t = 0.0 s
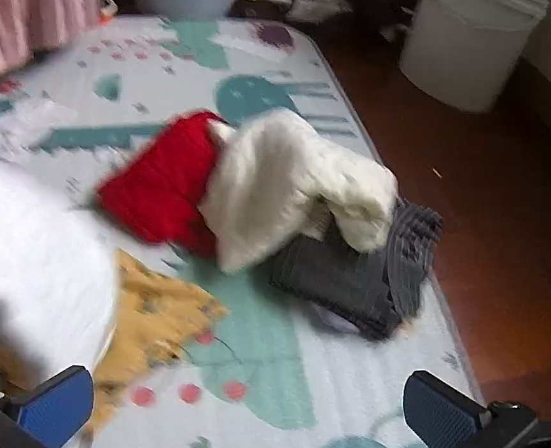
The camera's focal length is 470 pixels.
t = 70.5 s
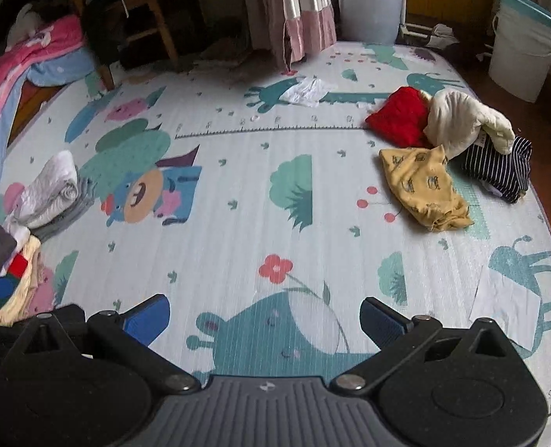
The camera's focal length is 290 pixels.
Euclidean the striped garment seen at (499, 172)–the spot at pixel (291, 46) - 662 mm
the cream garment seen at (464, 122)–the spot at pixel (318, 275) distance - 518 mm
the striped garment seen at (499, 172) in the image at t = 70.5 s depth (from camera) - 552 mm
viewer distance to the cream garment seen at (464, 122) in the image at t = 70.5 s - 570 mm
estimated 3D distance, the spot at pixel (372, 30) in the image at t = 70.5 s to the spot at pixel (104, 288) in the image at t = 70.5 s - 1433 mm
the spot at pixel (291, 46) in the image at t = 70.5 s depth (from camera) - 734 mm
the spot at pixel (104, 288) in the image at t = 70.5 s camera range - 552 mm
